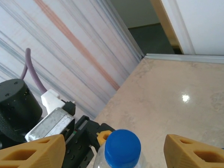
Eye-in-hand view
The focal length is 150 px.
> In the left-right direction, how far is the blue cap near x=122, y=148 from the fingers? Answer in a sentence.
The left/right gap between the gripper fingers and the blue cap near x=122, y=148 measures 0.7 centimetres right.
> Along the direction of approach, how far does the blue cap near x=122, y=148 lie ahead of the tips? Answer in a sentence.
Ignoring sideways offset, the blue cap near x=122, y=148 is ahead of the fingertips along the gripper's pointing direction by 1.5 centimetres.
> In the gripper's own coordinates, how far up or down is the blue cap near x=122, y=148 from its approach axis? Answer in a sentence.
In the gripper frame, the vertical correction needed to align with the blue cap near x=122, y=148 is 2.5 centimetres down.
